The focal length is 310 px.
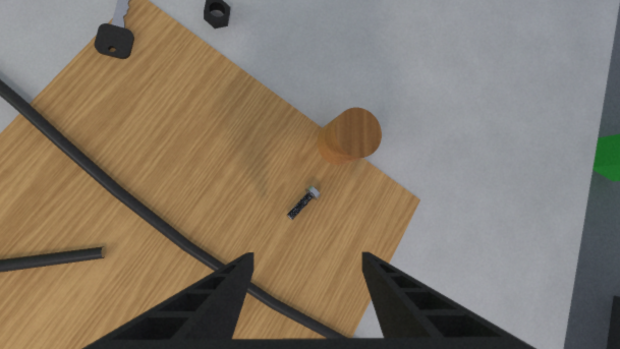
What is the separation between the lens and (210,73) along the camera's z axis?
20.7 cm

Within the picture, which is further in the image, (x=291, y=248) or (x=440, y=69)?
(x=440, y=69)

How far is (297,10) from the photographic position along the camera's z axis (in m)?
0.233

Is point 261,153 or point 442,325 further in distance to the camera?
point 261,153

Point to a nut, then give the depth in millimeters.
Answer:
(216,6), 211 millimeters

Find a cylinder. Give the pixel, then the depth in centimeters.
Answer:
[349,136], 19.3 centimeters

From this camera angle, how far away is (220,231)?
199 millimetres

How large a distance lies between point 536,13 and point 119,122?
387mm

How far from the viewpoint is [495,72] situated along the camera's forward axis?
0.285 m

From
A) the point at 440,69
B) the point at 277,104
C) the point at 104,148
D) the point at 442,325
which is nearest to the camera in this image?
the point at 442,325

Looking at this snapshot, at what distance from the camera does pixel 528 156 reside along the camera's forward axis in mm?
287

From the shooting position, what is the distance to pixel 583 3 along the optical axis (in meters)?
0.335

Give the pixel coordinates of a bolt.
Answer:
[304, 200]

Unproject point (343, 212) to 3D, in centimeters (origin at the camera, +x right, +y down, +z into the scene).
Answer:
(2.4, 2.7, 22.5)

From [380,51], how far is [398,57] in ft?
0.056

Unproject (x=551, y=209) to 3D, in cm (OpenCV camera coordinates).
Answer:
(22.5, 3.2, 28.8)

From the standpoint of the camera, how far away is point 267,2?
226mm

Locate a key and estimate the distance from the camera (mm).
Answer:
(116,32), 191 mm

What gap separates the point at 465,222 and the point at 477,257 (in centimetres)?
3.1

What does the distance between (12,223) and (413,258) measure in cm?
25.4

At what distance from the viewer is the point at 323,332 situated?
0.676 ft
